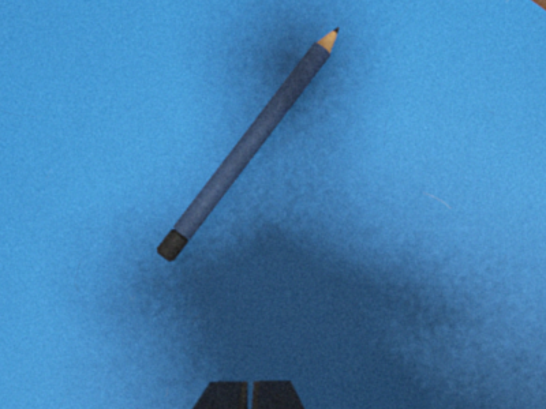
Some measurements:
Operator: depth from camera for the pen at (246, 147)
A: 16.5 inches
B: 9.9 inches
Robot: B
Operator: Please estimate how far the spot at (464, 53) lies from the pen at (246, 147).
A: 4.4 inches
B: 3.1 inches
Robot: B
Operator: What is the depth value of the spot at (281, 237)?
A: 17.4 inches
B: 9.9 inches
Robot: B
